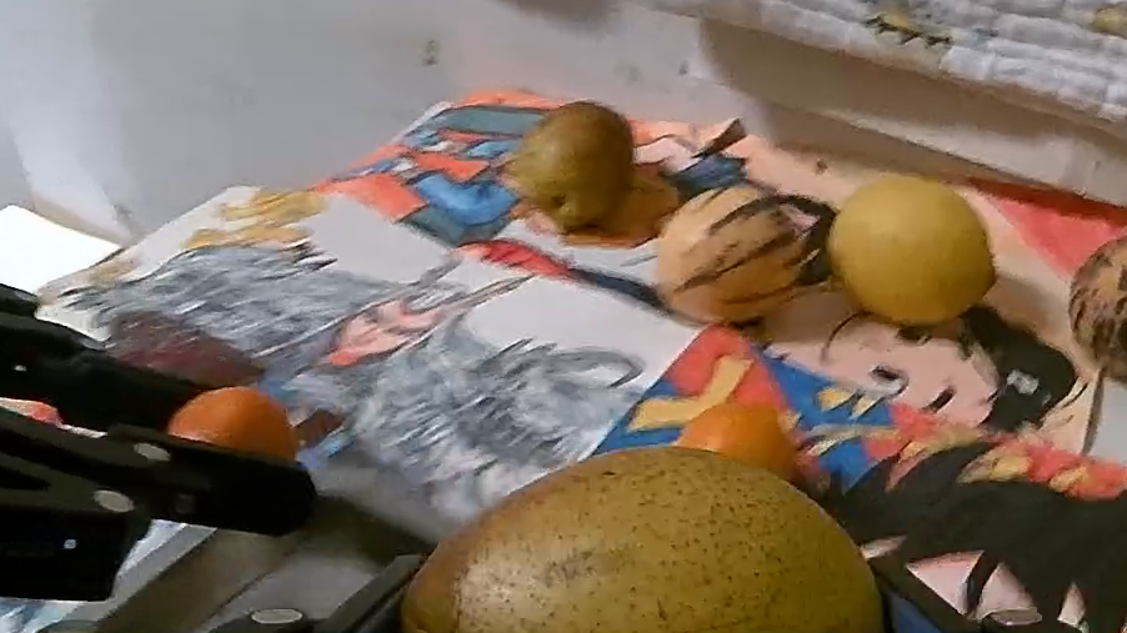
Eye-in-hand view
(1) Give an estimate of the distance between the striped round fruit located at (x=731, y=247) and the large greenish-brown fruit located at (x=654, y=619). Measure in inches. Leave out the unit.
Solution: 8.8
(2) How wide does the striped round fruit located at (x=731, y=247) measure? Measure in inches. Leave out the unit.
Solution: 2.1
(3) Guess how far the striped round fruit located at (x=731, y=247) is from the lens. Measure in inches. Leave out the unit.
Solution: 12.5
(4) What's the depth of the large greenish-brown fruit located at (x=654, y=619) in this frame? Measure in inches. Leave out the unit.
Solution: 4.1
